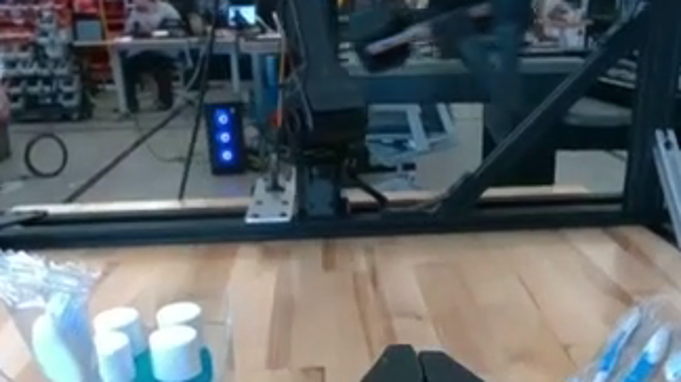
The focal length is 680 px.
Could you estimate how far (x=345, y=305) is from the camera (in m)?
0.45

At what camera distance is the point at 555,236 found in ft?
1.78

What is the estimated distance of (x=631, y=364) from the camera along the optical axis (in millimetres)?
366

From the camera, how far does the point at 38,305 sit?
0.630ft

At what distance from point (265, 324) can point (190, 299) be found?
6.7 cm

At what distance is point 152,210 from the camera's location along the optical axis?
2.012ft

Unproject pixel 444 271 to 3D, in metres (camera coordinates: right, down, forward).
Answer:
(0.075, 0.059, 0.488)

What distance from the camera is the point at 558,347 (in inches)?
15.31

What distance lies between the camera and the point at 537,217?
21.99 inches

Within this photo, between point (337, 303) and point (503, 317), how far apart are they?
0.11m

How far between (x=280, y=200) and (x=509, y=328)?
27.3cm

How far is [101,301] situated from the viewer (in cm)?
46.3

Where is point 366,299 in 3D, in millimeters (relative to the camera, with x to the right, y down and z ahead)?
(18, 73, 455)

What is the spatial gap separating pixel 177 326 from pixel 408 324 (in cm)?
15.4

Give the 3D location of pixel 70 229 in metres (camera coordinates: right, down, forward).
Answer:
(-0.227, 0.034, 0.576)

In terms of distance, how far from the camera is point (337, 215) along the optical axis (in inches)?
23.01
